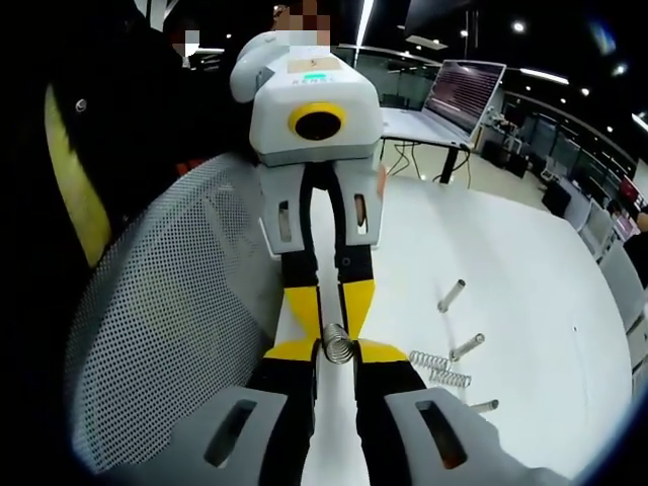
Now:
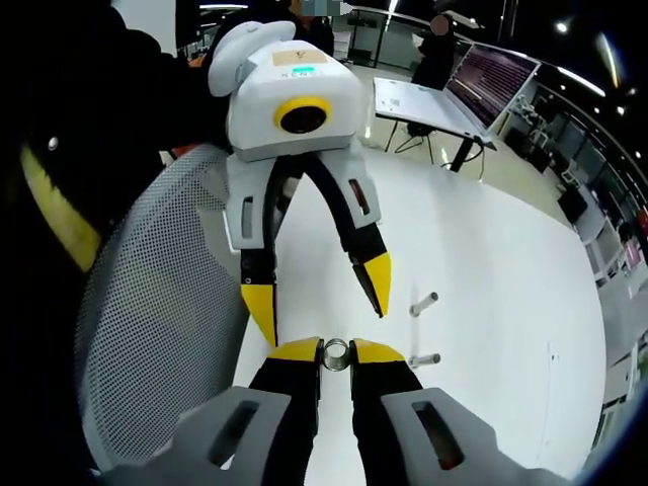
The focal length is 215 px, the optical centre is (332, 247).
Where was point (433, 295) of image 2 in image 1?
[460, 282]
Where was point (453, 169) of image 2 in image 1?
[443, 181]
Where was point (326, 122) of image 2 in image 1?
moved
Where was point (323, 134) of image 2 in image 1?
moved
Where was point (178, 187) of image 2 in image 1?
[195, 195]
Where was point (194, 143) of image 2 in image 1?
[211, 154]
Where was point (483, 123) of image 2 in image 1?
[465, 131]
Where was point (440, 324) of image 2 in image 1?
[469, 315]
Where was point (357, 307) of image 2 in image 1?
[387, 311]
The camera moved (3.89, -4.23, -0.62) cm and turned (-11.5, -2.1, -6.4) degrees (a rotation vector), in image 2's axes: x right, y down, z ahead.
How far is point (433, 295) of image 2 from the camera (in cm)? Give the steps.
Match in image 1: (460, 282)
Lens distortion: too large to triangulate
Estimated depth ≈ 22.6 cm
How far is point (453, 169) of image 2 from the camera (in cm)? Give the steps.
Match in image 1: (443, 181)
Lens distortion: too large to triangulate
Estimated depth ≈ 60.9 cm
